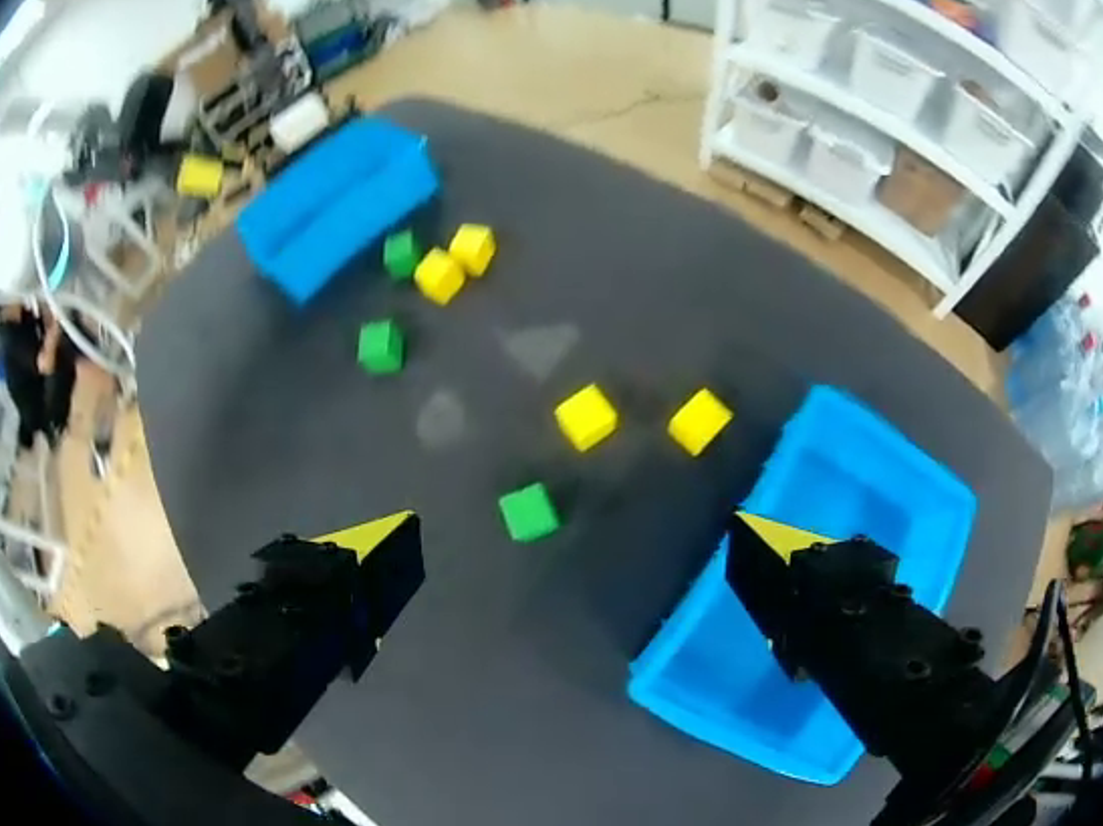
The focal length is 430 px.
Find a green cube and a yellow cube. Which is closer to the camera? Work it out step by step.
Green cube: at (529, 514), depth: about 26.0 cm
Yellow cube: at (587, 420), depth: about 28.9 cm
Compare the depths: 26.0 < 28.9
Answer: green cube
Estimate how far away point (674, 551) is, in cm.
27.4
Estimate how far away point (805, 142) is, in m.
1.225
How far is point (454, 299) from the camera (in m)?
0.379
